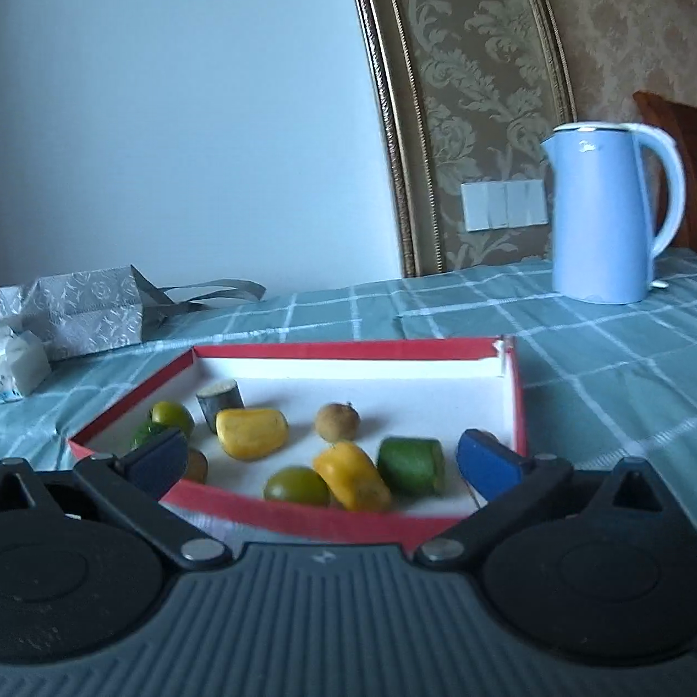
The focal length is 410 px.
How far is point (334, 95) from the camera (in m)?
0.682
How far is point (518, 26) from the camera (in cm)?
57.4
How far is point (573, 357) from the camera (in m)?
0.333
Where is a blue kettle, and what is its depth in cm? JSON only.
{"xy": [604, 248], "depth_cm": 42.0}
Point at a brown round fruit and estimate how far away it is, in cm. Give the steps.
Location: (335, 420)
Edge pixels: (314, 423), (359, 423)
Size in pixels = 359 − 314 = 45 px
True size ≈ 3.1 cm
Depth = focal length × true size / size in pixels = 410 × 3.1 / 45 = 28.2 cm
